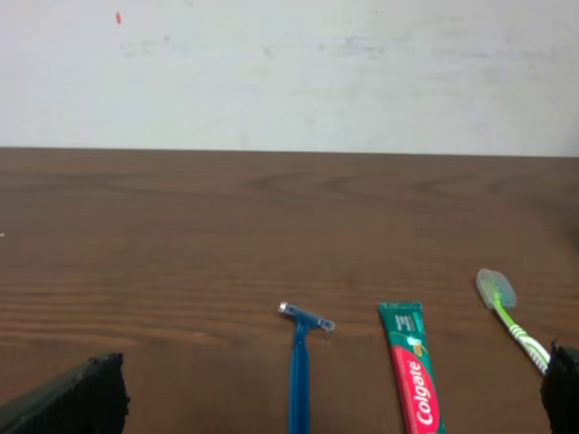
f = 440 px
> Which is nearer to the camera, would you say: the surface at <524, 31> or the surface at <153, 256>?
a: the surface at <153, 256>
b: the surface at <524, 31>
a: the surface at <153, 256>
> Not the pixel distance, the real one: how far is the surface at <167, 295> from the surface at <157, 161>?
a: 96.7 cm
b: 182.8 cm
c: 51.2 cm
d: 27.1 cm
d: 27.1 cm
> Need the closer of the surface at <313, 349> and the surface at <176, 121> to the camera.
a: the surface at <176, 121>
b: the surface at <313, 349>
b: the surface at <313, 349>
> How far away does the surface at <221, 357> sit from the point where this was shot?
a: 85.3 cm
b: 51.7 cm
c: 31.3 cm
c: 31.3 cm
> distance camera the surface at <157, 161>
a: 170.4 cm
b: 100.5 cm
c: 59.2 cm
c: 59.2 cm
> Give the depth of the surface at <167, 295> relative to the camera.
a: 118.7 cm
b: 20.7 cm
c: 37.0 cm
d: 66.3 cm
c: 37.0 cm
